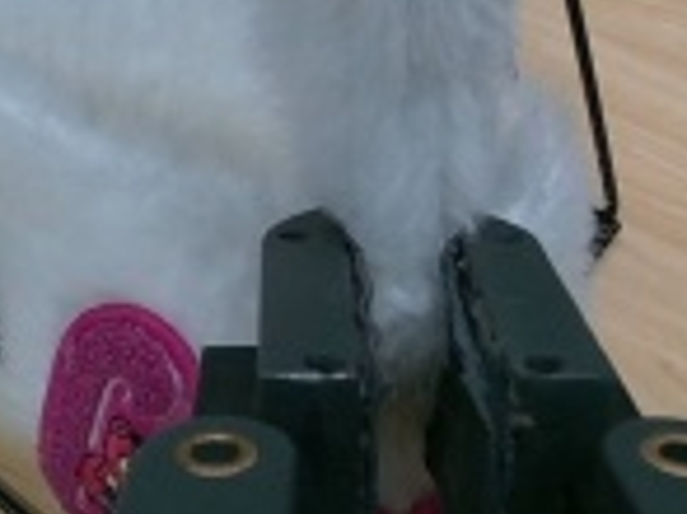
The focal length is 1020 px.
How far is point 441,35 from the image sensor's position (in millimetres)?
95

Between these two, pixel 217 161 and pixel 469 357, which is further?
pixel 217 161

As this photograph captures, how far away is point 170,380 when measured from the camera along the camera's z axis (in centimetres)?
10.3

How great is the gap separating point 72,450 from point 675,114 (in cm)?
24.3

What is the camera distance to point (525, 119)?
11.3cm

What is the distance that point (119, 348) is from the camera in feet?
0.35

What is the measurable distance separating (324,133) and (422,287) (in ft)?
0.06

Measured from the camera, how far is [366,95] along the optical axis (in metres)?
0.10

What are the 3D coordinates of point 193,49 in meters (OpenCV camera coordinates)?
(-0.016, -0.022, 0.105)

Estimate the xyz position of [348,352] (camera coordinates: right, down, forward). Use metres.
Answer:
(0.000, 0.008, 0.081)

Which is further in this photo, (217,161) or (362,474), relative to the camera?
(217,161)

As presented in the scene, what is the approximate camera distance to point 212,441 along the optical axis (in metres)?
0.07

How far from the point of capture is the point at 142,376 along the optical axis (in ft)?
0.35

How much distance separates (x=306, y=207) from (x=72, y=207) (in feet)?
0.09

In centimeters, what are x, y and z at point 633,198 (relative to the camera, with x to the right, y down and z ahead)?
(8.1, -1.7, 28.9)

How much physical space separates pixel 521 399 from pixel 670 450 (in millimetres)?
11

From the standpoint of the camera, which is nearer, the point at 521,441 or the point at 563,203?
the point at 521,441

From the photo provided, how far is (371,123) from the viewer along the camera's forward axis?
9.9cm

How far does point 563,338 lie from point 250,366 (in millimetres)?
26

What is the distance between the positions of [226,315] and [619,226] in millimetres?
199

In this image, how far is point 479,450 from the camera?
8.2 cm
